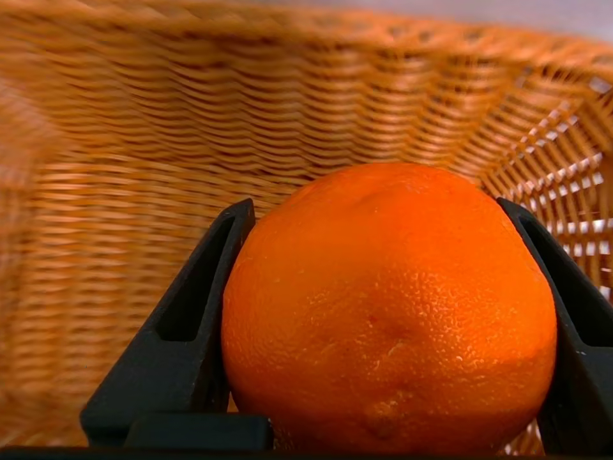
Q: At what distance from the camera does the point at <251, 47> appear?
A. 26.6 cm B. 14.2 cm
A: B
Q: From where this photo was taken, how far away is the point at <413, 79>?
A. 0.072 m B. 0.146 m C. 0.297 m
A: B
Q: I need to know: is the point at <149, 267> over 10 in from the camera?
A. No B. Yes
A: A
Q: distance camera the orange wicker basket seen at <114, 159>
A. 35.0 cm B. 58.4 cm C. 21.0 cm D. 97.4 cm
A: C
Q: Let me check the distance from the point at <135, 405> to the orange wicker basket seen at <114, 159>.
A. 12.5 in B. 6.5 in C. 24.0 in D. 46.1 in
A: B
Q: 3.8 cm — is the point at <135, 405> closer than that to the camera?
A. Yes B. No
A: B
